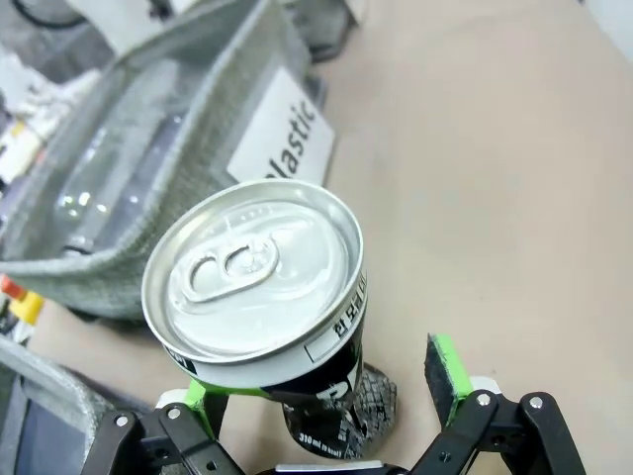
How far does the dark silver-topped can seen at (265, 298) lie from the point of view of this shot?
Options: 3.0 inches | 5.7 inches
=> 3.0 inches
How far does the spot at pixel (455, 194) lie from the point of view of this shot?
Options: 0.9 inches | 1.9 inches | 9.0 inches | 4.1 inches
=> 9.0 inches
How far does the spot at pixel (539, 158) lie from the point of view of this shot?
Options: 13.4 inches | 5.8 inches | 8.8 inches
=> 8.8 inches
